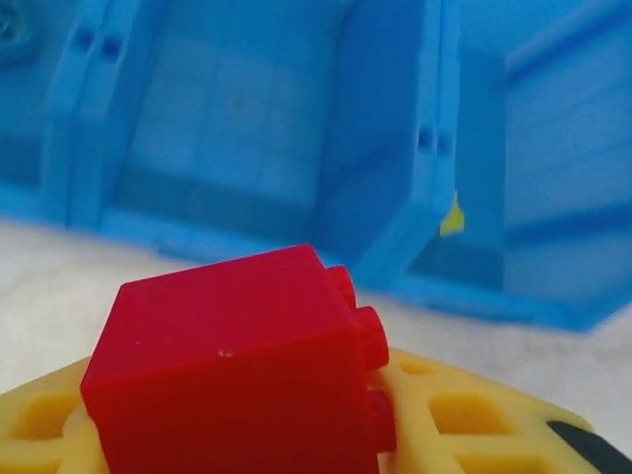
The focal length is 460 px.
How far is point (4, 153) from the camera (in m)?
0.264
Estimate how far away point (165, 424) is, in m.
0.062
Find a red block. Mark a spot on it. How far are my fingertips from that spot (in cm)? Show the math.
Where the fingertips would meet: at (258, 374), depth ~ 9.3 cm
Red block: at (226, 374), depth ~ 5.9 cm
Ahead = object depth - fingertip depth = 5.9 - 9.3 = -3.4 cm
Right of the fingertips ~ -0.4 cm
Down from the fingertips ~ -1.3 cm
Straight-line distance = sqrt(ahead**2 + right**2 + down**2) = sqrt((-3.4)**2 + (-0.4)**2 + (-1.3)**2) = 3.7 cm
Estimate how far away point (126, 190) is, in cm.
27.7
